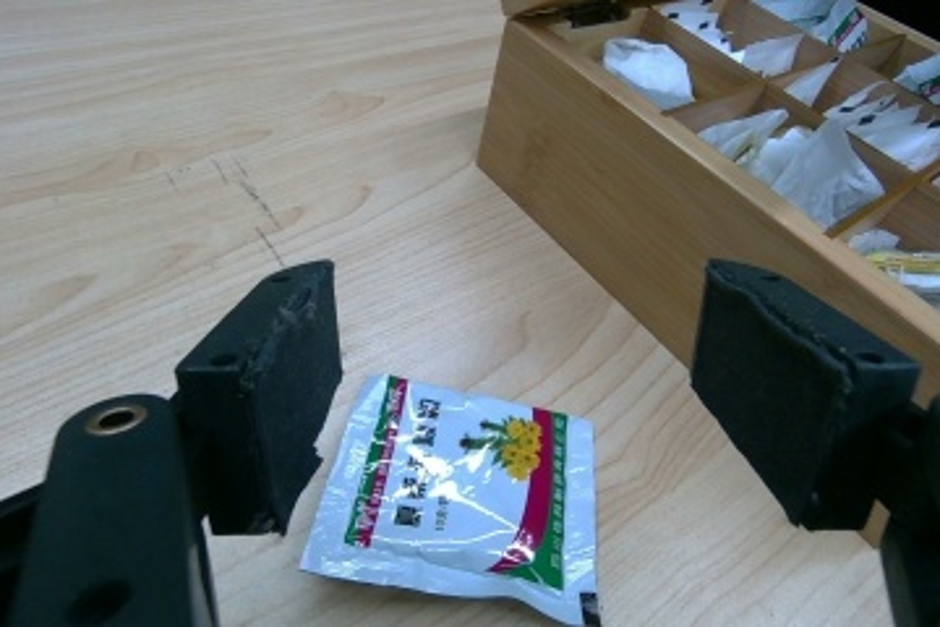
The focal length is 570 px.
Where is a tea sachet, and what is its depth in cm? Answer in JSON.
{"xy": [463, 492], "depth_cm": 17.0}
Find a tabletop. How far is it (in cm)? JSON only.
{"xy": [124, 158], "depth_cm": 24.8}
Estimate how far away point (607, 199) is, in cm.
22.6
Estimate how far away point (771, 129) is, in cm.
22.2
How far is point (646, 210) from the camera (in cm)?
21.2
